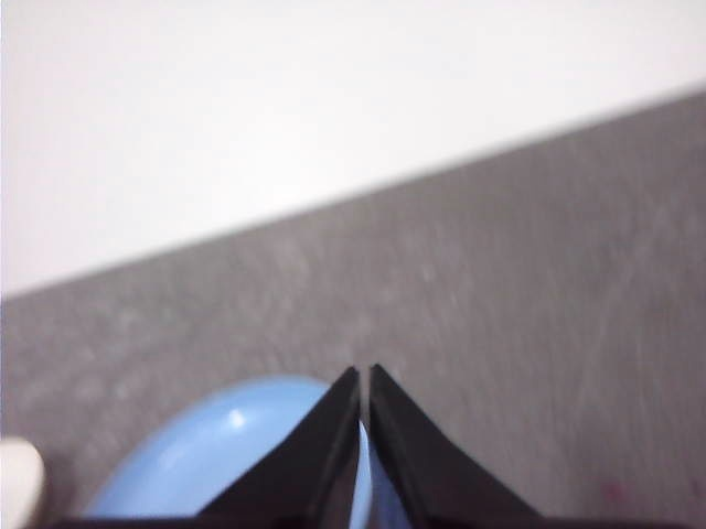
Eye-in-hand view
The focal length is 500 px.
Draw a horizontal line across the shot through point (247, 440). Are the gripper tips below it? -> no
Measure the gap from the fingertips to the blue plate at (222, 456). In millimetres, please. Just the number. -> 281
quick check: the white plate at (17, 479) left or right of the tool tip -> left
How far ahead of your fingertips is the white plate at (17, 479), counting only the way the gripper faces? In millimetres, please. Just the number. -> 209
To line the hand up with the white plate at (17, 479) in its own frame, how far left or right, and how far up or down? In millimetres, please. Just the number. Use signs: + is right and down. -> [-282, 239]
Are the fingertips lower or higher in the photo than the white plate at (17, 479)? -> higher
